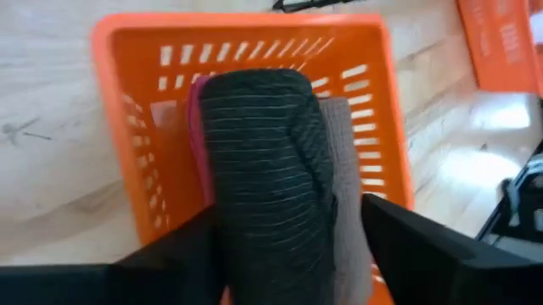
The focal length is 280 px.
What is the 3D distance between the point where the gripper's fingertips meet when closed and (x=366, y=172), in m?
0.055

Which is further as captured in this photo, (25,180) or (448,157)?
(448,157)

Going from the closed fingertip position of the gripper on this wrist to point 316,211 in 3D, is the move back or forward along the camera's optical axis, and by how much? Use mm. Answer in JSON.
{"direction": "back", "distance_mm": 28}

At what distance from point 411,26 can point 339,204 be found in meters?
0.247

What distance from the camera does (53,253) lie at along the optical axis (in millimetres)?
115

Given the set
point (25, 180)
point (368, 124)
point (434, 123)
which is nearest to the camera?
point (25, 180)

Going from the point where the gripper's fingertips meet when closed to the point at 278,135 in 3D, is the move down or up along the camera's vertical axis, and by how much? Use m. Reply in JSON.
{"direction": "up", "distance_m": 0.024}

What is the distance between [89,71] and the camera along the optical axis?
0.120 m

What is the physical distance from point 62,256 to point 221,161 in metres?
0.095

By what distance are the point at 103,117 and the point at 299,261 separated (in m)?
0.106

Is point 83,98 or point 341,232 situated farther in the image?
point 83,98

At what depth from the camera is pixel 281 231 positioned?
77 mm

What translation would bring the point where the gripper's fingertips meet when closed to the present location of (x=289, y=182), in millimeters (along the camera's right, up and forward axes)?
(-6, 11, -31)

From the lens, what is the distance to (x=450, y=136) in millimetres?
319

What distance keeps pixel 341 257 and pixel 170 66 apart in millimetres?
96

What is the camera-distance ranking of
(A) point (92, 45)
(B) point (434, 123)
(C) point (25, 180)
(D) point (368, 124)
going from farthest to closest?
(B) point (434, 123) > (D) point (368, 124) > (C) point (25, 180) > (A) point (92, 45)

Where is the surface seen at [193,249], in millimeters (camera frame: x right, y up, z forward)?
(-19, -22, 64)

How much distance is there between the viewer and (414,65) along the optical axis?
0.884 ft

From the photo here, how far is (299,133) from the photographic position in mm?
80

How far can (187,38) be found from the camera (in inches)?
3.67

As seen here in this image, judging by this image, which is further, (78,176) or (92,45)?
(78,176)

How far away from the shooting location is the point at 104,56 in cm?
7.7

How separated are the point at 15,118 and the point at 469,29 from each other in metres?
0.403

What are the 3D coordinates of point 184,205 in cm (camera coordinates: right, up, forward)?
(-4.7, -2.7, 14.5)

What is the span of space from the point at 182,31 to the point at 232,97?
34 mm

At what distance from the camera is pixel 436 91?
297mm

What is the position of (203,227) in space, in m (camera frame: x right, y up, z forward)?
(-0.019, -0.020, 0.075)
